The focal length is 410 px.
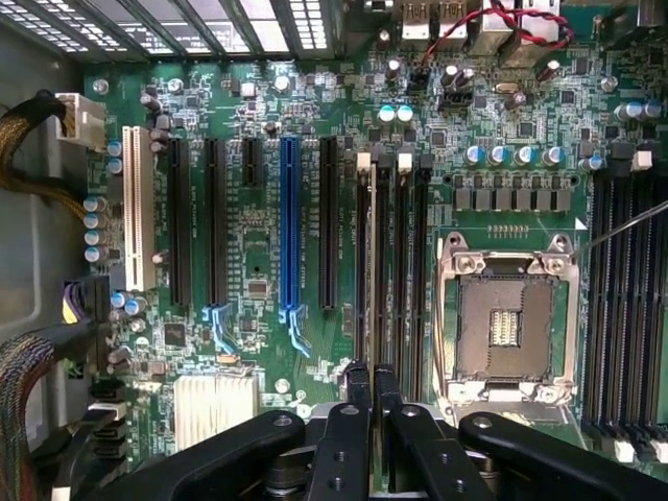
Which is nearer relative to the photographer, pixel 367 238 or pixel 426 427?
pixel 426 427

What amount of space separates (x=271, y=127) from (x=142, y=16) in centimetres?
7.4

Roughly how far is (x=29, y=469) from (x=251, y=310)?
114mm

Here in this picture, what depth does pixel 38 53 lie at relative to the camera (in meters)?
0.201

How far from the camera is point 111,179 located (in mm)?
223

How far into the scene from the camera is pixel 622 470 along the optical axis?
0.080 metres

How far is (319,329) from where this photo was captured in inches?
8.92

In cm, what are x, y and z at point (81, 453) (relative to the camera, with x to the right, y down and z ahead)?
(-13.1, 10.4, 21.2)

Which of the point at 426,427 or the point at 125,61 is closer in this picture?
the point at 426,427

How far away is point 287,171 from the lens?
0.700 feet

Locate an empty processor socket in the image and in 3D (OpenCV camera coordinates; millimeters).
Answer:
(507, 318), at (94, 34, 220)

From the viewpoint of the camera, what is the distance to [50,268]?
20.9 cm

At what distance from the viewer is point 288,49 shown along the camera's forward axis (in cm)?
20.7

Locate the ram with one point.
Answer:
(373,272)

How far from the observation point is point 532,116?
21.4 centimetres

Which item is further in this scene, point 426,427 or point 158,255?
point 158,255

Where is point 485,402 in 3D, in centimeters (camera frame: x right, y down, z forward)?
(8.2, 7.9, 22.0)

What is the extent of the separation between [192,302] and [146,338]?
3.5 cm

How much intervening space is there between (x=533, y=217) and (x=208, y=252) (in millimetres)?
174
